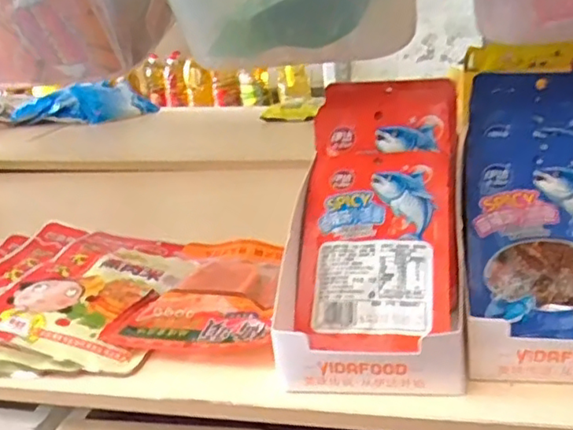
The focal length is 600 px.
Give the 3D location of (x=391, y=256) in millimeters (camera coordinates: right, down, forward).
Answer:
(79, 31, 442)

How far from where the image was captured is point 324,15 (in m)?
0.396

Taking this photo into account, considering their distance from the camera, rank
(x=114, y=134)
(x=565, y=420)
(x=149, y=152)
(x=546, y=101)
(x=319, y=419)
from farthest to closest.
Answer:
(x=114, y=134) → (x=149, y=152) → (x=546, y=101) → (x=319, y=419) → (x=565, y=420)

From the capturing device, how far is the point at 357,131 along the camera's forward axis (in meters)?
0.502

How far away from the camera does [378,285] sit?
43.7 cm

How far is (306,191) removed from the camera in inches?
19.38

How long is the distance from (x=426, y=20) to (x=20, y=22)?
1693 millimetres

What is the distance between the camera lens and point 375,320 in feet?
1.407

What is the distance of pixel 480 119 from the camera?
0.503m

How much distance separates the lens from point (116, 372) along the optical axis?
45.1 cm

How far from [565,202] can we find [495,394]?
0.170 meters

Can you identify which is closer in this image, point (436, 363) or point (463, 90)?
point (436, 363)

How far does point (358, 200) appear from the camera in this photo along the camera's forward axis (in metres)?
0.474

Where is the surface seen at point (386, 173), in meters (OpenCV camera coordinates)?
(0.081, -0.033, 0.479)

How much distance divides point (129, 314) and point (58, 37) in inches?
8.61

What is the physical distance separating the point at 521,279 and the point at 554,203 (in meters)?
0.076

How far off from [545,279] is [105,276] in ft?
1.215

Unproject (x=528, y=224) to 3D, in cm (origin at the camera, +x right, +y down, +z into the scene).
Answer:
(18.5, 0.8, 44.5)

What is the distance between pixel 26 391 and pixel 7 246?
23.0 centimetres

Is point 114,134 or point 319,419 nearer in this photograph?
point 319,419

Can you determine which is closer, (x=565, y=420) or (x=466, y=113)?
(x=565, y=420)

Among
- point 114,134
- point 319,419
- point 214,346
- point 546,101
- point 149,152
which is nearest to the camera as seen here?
point 319,419

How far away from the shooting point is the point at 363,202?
18.59 inches
